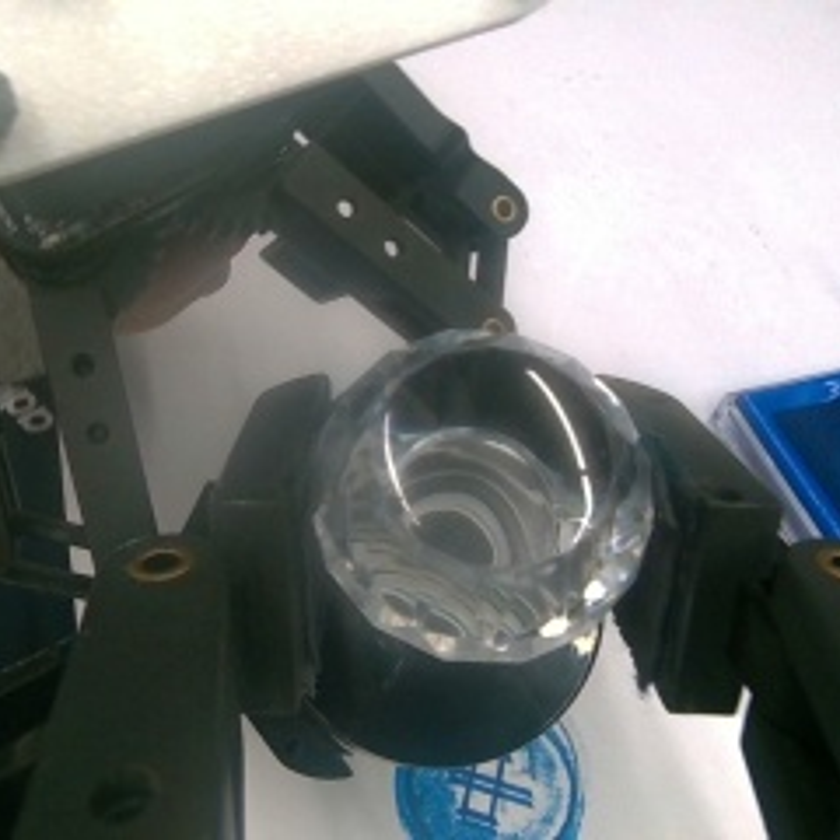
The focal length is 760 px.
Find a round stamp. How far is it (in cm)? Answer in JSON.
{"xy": [509, 796], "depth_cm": 17.6}
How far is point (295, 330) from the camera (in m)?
0.25
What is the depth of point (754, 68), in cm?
37.0
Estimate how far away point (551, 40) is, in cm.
36.8
